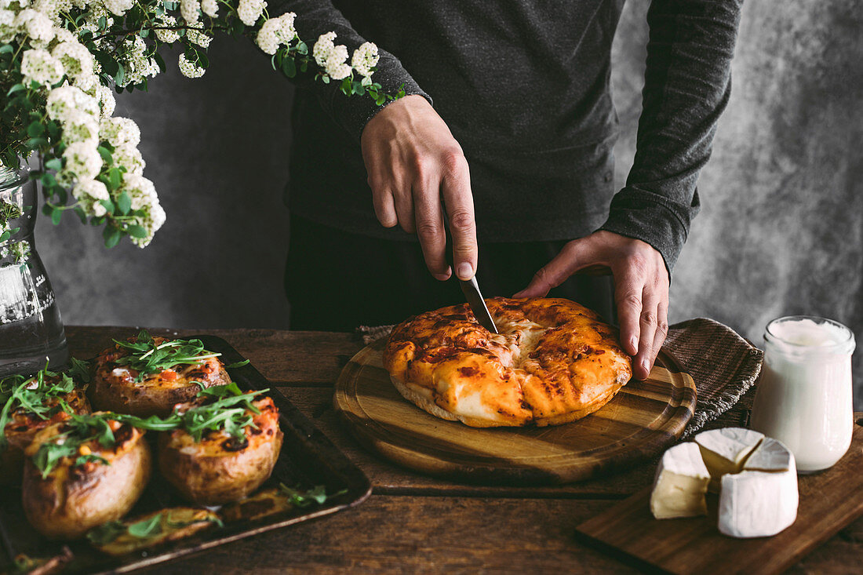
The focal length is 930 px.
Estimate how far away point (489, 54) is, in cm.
114.4
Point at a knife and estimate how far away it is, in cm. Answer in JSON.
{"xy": [469, 286], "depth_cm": 94.3}
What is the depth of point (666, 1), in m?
1.151
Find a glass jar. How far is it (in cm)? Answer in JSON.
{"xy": [807, 389], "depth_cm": 76.0}
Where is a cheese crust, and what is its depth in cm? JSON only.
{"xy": [507, 363], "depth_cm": 88.9}
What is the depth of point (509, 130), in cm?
117.7
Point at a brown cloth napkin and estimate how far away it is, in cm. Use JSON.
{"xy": [698, 359], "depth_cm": 99.7}
